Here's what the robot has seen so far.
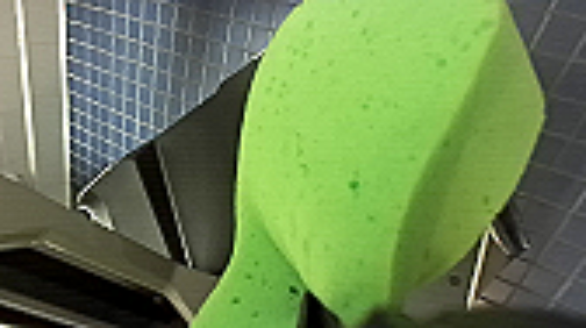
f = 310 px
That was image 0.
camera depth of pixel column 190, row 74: 0.73 metres
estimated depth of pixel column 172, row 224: 0.50 metres
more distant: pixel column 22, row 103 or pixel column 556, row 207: pixel column 22, row 103
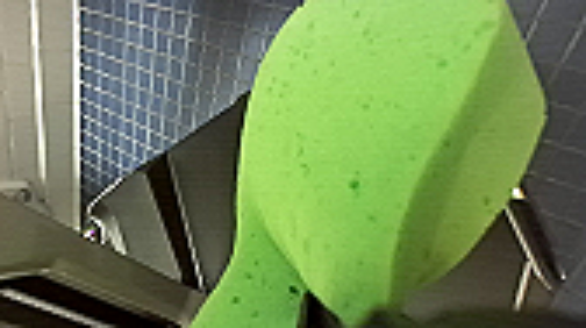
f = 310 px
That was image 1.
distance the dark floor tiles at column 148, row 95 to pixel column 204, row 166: 0.47 metres
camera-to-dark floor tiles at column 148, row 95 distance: 0.82 metres
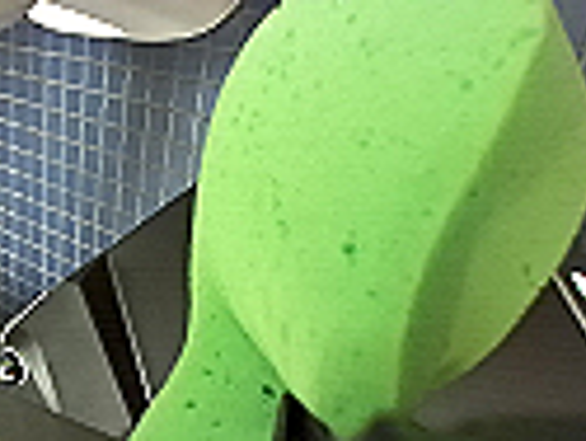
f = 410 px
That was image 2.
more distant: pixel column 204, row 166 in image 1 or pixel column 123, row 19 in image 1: pixel column 123, row 19 in image 1
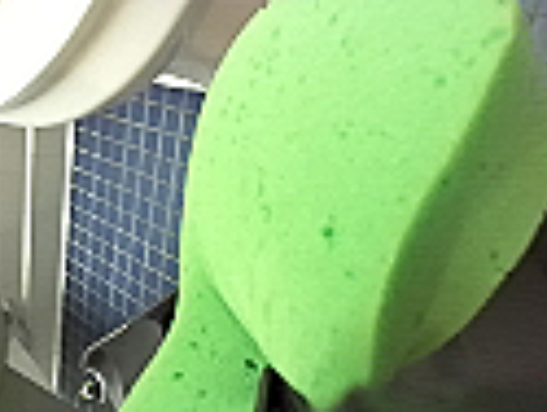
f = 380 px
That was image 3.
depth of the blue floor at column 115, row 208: 0.91 metres
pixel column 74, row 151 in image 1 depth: 1.03 metres
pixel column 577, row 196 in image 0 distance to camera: 0.47 metres
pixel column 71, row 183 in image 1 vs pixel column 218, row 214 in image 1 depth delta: 0.61 metres
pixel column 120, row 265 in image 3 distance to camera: 0.93 metres
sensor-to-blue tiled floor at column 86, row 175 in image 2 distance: 0.78 metres
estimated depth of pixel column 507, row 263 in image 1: 0.25 metres
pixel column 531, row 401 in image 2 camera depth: 0.27 metres
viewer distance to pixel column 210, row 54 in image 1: 0.69 metres
